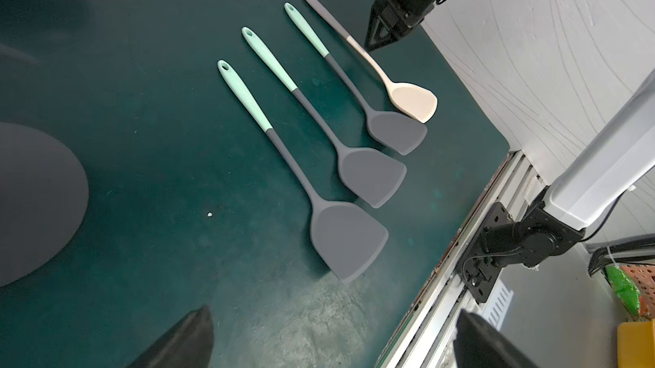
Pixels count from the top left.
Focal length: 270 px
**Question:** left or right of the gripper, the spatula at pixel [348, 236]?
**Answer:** Right

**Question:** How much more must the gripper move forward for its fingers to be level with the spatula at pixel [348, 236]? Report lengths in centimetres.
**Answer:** 21.9 centimetres

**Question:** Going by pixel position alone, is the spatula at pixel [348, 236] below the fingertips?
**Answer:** No

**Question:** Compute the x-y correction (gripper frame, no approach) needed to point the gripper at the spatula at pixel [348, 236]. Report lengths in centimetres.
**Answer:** Right: 1.9 centimetres, down: 14.0 centimetres

